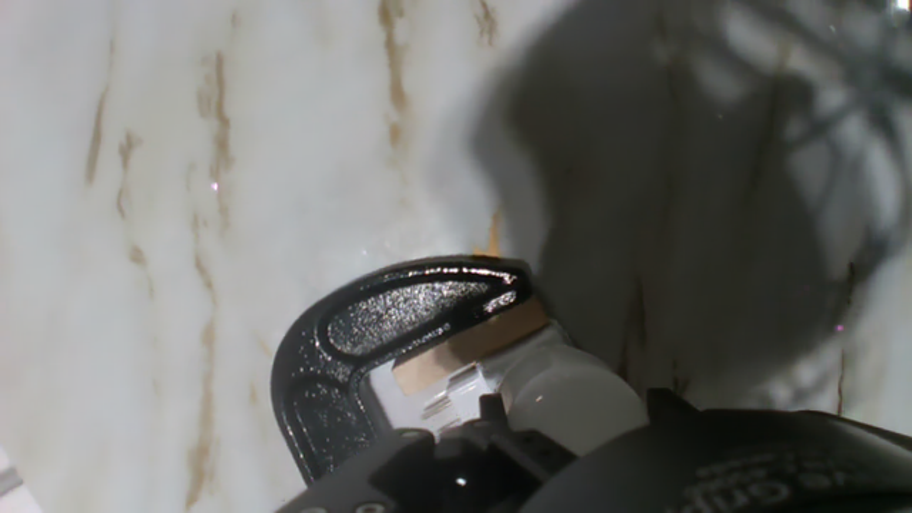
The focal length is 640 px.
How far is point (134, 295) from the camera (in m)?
0.32
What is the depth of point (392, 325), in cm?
30.8
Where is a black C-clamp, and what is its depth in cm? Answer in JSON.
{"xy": [378, 342], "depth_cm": 30.9}
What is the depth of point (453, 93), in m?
0.32
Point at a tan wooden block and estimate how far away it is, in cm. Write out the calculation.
Position in the image: (463, 342)
Edge pixels: (399, 381), (543, 310)
Span in the image = √((543 - 399)² + (381 - 310)²) = 161 px
Actual span ≈ 7.5 cm
Depth = focal length × actual span / span in the image = 640 × 7.5 / 161 = 29.8 cm
